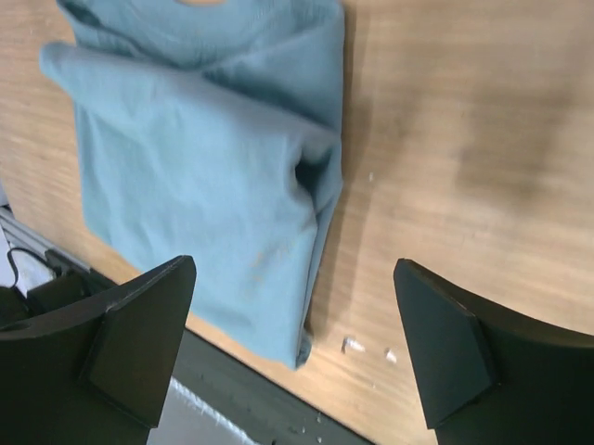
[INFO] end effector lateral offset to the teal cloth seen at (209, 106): 4.4cm left
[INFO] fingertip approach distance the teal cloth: 8.5cm
